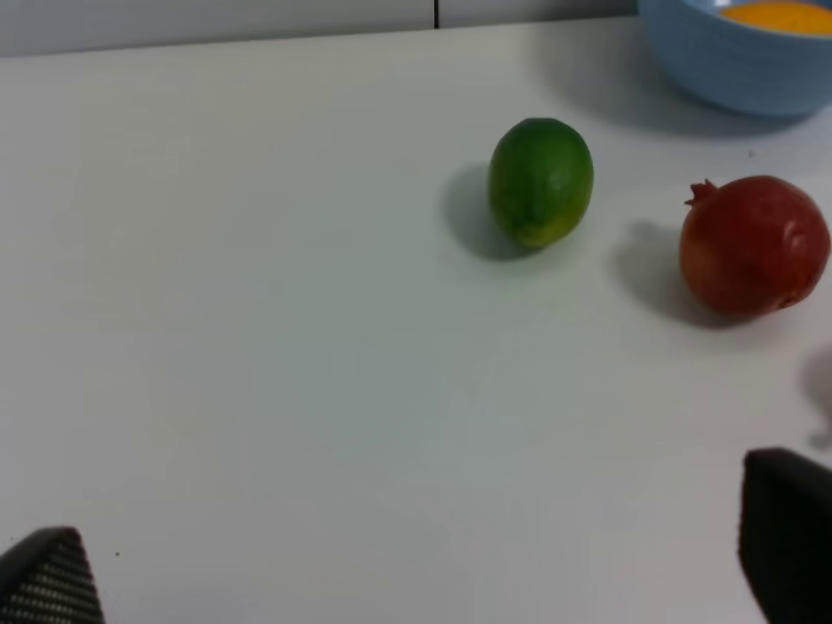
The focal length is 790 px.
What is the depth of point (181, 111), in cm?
58.5
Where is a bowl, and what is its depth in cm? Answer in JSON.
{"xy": [752, 70], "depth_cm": 50.1}
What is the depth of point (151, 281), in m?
0.474
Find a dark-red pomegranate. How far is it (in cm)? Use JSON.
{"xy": [755, 234], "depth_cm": 39.5}
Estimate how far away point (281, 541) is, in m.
0.365
